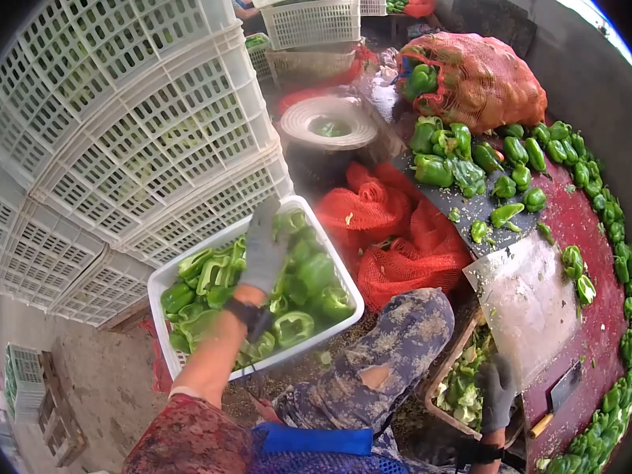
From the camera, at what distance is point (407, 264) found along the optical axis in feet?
1.971

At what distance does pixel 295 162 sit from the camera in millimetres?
880

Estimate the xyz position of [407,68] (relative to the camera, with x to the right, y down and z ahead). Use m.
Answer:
(0.273, -0.507, 0.563)

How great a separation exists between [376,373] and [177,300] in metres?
0.534

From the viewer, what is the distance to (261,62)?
1.187m

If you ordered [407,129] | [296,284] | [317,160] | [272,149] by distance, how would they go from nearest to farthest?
[272,149], [296,284], [407,129], [317,160]

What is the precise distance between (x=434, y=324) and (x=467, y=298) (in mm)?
302

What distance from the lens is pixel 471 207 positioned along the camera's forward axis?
0.544 meters

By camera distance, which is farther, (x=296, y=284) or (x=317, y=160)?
(x=317, y=160)

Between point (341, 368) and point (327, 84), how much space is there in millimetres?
1254

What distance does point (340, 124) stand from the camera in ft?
2.631

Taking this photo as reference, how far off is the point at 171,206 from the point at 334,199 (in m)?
0.460

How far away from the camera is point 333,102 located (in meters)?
0.845

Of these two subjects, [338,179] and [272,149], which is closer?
[272,149]

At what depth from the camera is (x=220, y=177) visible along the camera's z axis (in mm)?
490

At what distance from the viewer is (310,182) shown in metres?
0.906

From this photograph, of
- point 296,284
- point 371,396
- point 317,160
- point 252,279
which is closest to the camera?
point 371,396

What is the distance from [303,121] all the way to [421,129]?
413 millimetres

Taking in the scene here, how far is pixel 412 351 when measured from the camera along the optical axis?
0.971 feet

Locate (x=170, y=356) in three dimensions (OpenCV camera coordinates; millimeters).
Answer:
(-376, 304, 490)

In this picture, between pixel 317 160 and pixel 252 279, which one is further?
pixel 317 160

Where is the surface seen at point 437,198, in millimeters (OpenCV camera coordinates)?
(315, -103, 574)

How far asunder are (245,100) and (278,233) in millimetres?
255
